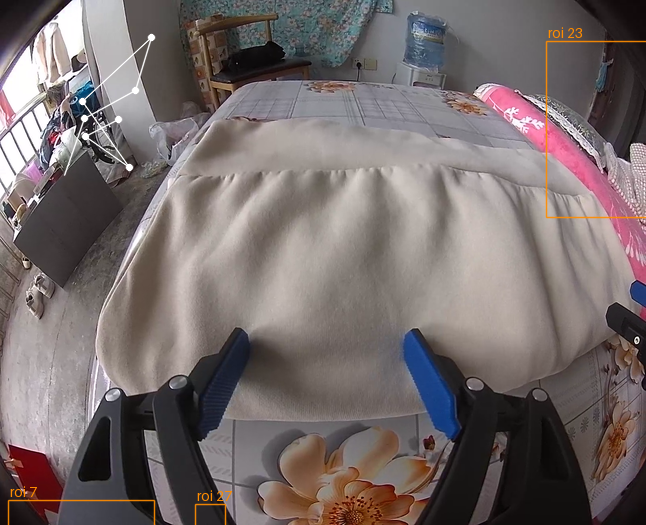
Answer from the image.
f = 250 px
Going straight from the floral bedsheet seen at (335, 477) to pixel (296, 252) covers 4.8 in.
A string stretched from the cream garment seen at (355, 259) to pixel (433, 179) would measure 3.0 in.
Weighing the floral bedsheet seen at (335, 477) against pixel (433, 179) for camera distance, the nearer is the floral bedsheet seen at (335, 477).
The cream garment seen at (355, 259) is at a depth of 4.9 in.
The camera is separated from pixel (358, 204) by 5.5 in.
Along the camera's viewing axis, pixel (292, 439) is 4.1 in out.
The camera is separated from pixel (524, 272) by 4.2 in.
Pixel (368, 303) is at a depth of 4.6 in.
